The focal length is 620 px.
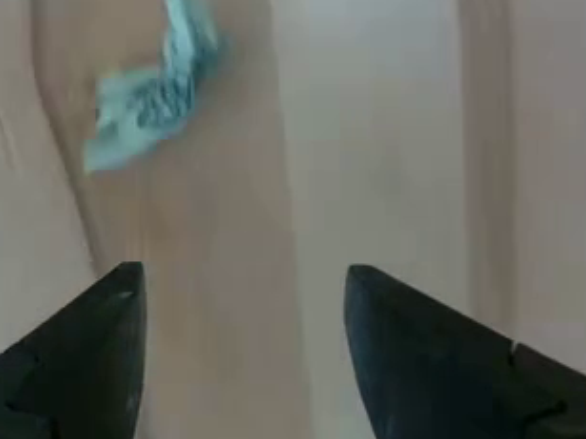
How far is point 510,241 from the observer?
168 millimetres

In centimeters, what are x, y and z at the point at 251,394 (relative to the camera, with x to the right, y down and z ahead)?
(-1.2, 4.7, 17.0)

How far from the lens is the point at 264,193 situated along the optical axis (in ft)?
0.508

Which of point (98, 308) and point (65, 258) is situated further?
point (65, 258)

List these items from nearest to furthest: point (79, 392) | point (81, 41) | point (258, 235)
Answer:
point (79, 392) → point (81, 41) → point (258, 235)

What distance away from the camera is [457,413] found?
7.6cm

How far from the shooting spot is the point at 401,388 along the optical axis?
8.9 centimetres

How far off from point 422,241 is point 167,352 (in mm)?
72

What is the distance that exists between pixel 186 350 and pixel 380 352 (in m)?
0.082

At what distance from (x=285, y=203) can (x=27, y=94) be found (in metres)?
0.068

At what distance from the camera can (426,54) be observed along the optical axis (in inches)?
5.93

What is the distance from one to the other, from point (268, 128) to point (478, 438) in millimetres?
94

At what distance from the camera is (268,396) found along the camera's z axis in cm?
17.1

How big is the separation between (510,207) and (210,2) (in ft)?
0.295

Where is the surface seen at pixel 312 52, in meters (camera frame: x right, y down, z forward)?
(0.004, -0.039, 0.146)

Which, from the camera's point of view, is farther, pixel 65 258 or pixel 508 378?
pixel 65 258

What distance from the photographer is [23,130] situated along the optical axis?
14.1cm

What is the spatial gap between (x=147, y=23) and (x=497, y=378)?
0.108m

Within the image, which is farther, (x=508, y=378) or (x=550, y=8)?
(x=550, y=8)

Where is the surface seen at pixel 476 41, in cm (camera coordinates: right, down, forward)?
(4.2, -4.2, 15.2)

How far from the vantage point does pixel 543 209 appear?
167 mm

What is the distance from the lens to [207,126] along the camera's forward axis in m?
0.148

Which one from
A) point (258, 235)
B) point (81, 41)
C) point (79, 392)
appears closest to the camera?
point (79, 392)
